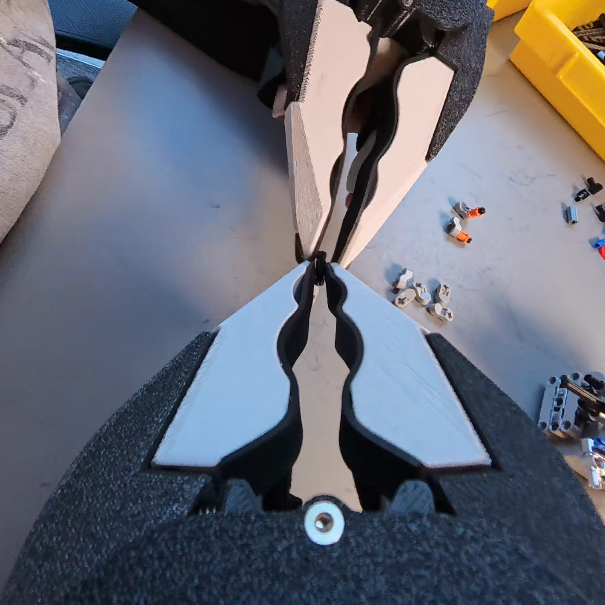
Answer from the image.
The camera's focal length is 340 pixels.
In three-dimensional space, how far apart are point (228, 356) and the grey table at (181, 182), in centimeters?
15.8 centimeters

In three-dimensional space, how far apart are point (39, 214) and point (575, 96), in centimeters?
43.7 centimeters

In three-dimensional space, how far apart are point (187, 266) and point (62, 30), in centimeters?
31.4 centimeters

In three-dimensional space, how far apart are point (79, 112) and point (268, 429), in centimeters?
23.3 centimeters

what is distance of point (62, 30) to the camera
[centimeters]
33.6 centimeters

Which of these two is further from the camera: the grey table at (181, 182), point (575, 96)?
point (575, 96)

